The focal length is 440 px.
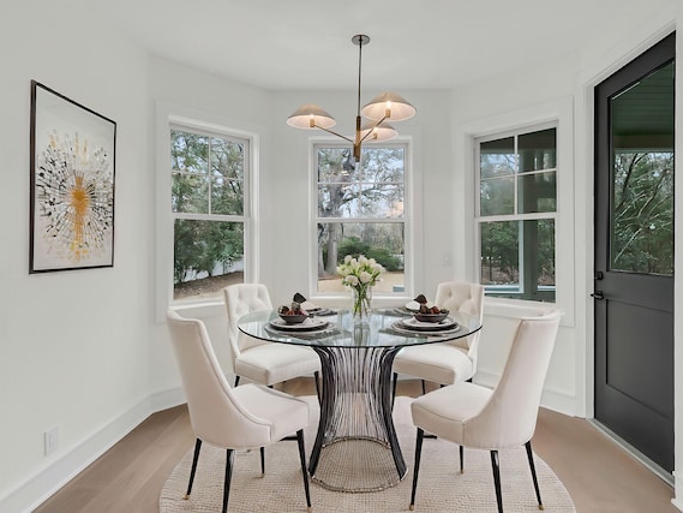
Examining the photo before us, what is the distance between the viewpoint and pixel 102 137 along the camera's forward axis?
8.79ft

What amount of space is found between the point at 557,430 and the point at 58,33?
12.5 feet

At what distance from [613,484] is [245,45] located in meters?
3.45

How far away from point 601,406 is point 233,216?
10.3 feet

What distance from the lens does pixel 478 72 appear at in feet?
11.6

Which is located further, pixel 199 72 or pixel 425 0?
pixel 199 72

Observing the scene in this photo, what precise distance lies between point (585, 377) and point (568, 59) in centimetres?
231

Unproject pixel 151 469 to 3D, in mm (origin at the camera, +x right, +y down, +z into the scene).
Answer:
(-1046, 1172, 2410)

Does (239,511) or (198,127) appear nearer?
(239,511)

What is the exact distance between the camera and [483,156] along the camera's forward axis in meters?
3.87

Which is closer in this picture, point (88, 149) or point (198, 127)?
point (88, 149)

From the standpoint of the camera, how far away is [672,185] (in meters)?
2.33

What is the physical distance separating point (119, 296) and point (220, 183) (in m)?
1.29

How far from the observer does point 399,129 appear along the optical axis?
3.89 metres

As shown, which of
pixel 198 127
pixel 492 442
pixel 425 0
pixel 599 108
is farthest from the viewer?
pixel 198 127

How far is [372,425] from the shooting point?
262 centimetres

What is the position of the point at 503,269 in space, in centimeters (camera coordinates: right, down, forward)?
(139, 11, 374)

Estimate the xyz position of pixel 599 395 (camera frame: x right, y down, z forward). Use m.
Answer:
(1.78, 0.96, 3.00)

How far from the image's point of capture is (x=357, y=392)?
8.06 feet

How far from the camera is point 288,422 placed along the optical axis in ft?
6.55

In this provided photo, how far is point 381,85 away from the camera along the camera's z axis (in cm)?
380

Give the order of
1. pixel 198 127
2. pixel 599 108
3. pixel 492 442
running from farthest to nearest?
pixel 198 127 > pixel 599 108 > pixel 492 442

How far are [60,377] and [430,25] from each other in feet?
9.81
